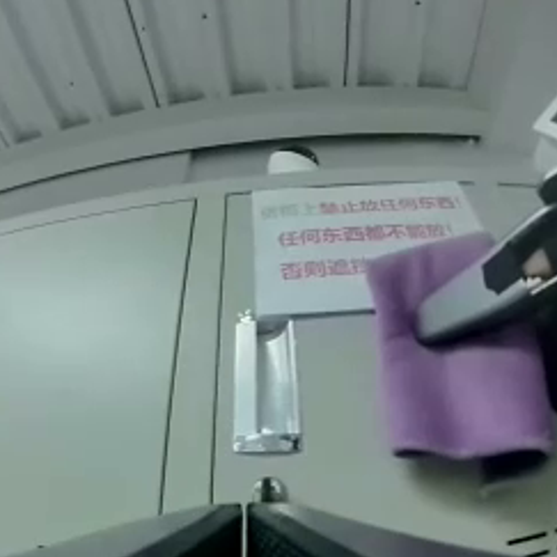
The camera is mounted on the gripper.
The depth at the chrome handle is 9 inches.
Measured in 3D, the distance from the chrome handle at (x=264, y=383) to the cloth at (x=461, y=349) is 5 inches.
